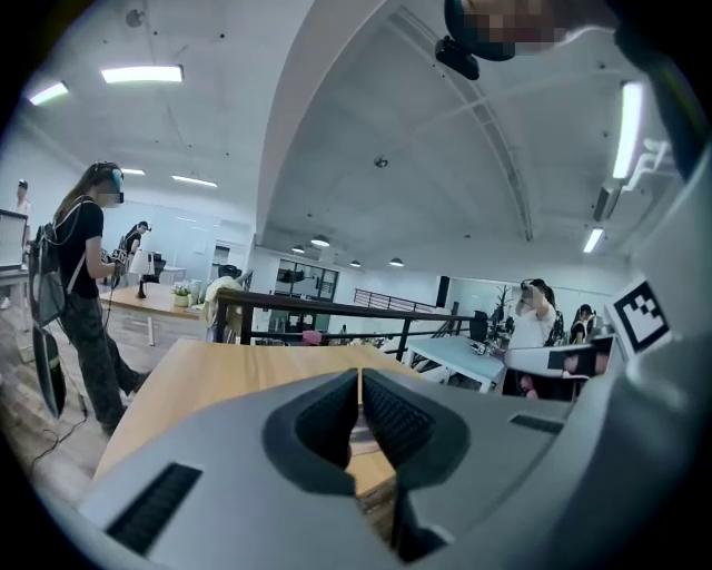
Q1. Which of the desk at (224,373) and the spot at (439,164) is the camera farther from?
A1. spot at (439,164)

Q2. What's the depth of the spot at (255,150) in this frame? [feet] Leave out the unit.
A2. 9.2

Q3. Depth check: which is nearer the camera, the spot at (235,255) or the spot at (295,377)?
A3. spot at (295,377)

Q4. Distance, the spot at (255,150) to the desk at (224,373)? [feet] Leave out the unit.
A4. 14.6

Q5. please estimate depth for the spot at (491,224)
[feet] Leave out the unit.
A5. 11.8

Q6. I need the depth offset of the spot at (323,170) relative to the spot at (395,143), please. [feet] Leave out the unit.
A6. 3.2

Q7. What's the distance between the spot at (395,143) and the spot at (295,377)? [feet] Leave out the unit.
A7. 10.5

